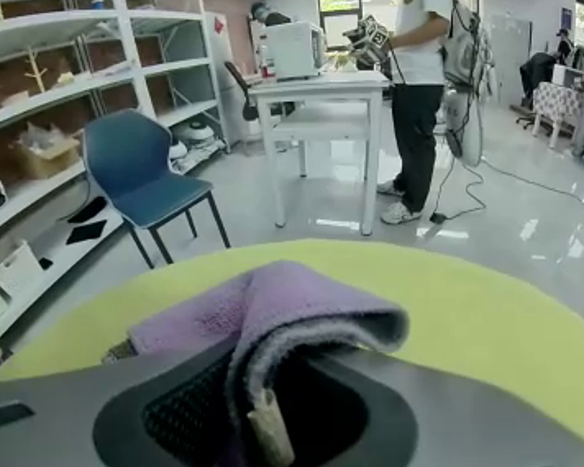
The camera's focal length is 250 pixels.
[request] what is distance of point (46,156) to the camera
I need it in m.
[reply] 0.88
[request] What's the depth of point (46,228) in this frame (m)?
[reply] 1.32
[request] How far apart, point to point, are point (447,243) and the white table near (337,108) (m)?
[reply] 1.04
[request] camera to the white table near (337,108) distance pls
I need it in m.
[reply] 1.47
